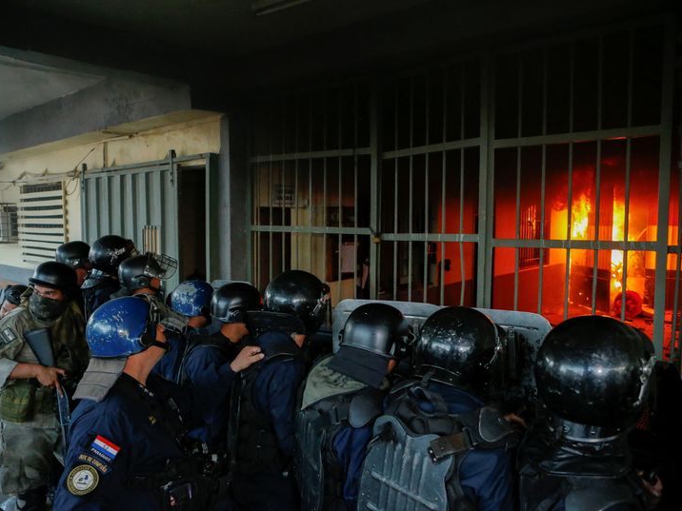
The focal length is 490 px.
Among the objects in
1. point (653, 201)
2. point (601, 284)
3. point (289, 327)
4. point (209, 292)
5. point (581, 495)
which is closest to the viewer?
point (581, 495)

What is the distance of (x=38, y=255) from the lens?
357 inches

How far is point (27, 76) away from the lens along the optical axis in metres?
6.09

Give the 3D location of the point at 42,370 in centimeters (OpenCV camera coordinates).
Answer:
(-207, 80, 336)

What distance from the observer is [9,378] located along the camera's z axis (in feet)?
11.0

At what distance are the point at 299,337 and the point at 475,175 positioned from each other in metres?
6.21

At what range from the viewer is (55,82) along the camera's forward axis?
20.8 ft

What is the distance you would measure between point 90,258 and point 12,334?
6.42ft

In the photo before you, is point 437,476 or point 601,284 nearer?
point 437,476

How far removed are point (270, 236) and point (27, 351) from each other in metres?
2.74

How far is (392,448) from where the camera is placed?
2.10 metres

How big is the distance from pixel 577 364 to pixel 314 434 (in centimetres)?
125

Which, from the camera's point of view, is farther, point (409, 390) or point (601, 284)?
point (601, 284)

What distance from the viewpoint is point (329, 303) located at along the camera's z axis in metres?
3.83

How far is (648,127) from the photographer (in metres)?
3.37

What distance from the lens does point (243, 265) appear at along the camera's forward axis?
592 cm

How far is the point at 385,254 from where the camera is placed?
6931mm

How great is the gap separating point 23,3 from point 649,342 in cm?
500

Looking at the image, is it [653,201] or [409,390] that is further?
[653,201]

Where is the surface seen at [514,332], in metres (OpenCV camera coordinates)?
(1.02, 0.45, 2.91)

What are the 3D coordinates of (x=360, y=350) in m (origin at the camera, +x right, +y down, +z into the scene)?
(0.10, 0.51, 2.64)

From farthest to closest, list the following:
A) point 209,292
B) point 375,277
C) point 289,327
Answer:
point 375,277 → point 209,292 → point 289,327

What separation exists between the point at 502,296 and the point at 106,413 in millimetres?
7815
